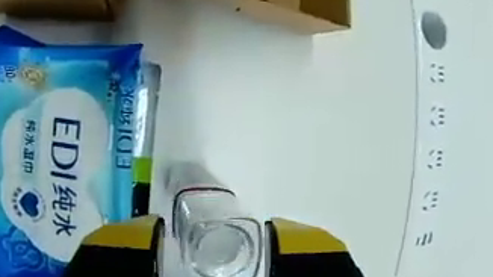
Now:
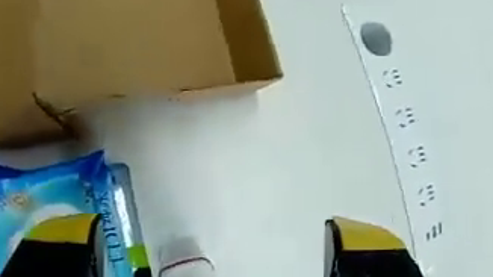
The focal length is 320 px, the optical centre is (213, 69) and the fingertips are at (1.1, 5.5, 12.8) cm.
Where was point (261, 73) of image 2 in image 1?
[330, 15]
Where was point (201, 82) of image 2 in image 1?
out of view
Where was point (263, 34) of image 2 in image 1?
out of view
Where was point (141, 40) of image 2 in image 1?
out of view
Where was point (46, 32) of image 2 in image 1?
out of view
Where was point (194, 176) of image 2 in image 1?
[229, 99]
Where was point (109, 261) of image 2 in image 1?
[115, 167]
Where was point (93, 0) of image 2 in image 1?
out of view
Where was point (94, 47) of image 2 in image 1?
out of view
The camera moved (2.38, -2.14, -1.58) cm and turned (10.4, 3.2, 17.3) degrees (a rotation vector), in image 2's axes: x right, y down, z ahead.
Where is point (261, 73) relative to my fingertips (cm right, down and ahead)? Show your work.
Match in image 1: (330, 15)
Lens distortion: too large to triangulate
Depth: about 23.6 cm
Right of the camera = (x - centre x) * depth / focal length = (261 - 213) * 23.6 / 320 = 3.5 cm
Down from the camera = (y - centre y) * depth / focal length = (73 - 69) * 23.6 / 320 = 0.3 cm
Offset = (right, down, depth) - fingertips = (3.5, 0.3, 23.6) - (1.1, 5.5, 12.8) = (2.4, -5.2, 10.8) cm
Would the fingertips close on that exact spot? no
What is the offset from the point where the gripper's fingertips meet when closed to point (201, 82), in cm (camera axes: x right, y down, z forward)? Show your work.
Match in image 1: out of view, so can't triangulate
Depth: about 22.8 cm
Right of the camera = (x - centre x) * depth / focal length = (201 - 213) * 22.8 / 320 = -0.9 cm
Down from the camera = (y - centre y) * depth / focal length = (82 - 69) * 22.8 / 320 = 0.9 cm
Offset = (right, down, depth) - fingertips = (-0.9, 0.9, 22.8) - (1.1, 5.5, 12.8) = (-2.0, -4.6, 10.0) cm
Would the fingertips close on that exact spot? no
